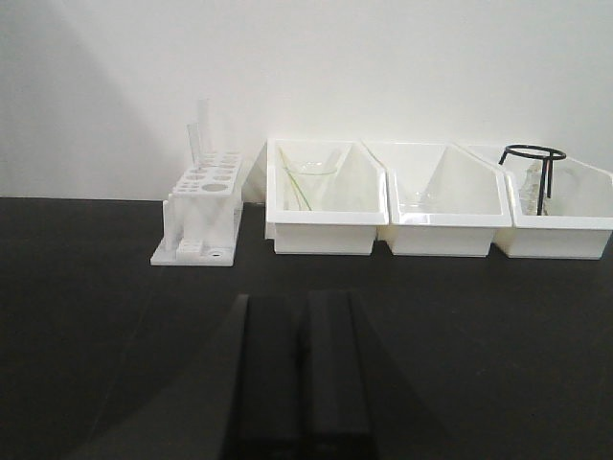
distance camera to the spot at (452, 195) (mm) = 738
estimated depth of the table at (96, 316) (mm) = 461
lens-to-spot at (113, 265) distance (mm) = 564
